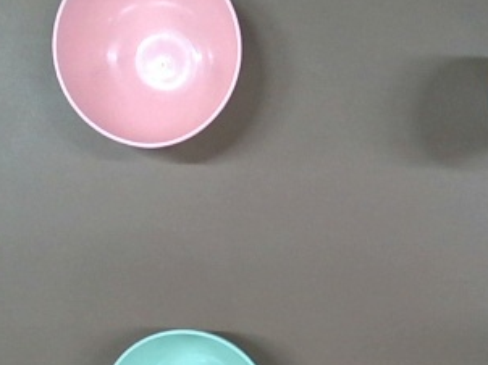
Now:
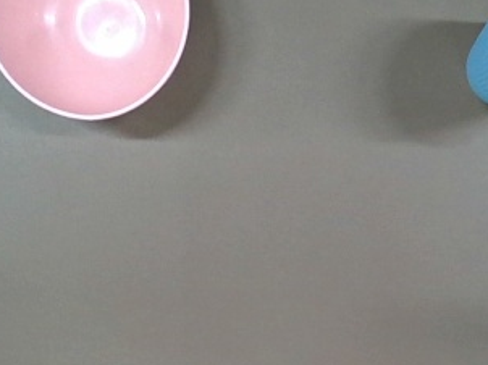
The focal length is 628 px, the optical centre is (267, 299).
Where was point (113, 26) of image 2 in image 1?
[169, 63]
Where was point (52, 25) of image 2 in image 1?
[114, 61]
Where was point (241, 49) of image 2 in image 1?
[284, 82]
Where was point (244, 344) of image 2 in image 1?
[284, 353]
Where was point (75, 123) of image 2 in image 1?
[131, 150]
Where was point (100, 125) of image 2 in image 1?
[155, 152]
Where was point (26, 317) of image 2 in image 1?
[82, 326]
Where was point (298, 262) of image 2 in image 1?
[334, 277]
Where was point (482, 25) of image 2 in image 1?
out of view
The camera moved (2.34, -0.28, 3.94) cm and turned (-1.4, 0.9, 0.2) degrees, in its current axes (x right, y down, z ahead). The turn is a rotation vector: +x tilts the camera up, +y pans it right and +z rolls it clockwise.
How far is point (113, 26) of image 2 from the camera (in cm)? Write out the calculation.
Same point in image 1: (169, 63)
Lens distortion: small
With the camera's turn undone = (169, 63) rotated by (1.4, -0.9, -0.2) degrees = (157, 45)
Disparity in x = 157 − 113 = 44 px
Pixels from centre = 157 − 267 = -110 px
Depth = (focal length × move right − pixels from centre × move ahead) ÷ disparity = (628 × 2.34 − (-110) × 3.94) ÷ 44 = (1469.52 − (-433.4)) ÷ 44 = 1902.92 ÷ 44 = 43.2 cm
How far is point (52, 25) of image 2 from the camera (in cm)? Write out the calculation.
Same point in image 1: (114, 61)
Lens distortion: small
With the camera's turn undone = (114, 61) rotated by (1.4, -0.9, -0.2) degrees = (101, 43)
Disparity in x = 101 − 52 = 49 px
Pixels from centre = 101 − 267 = -166 px
Depth = (focal length × move right − pixels from centre × move ahead) ÷ disparity = (628 × 2.34 − (-166) × 3.94) ÷ 49 = (1469.52 − (-654.04)) ÷ 49 = 2123.56 ÷ 49 = 43.3 cm
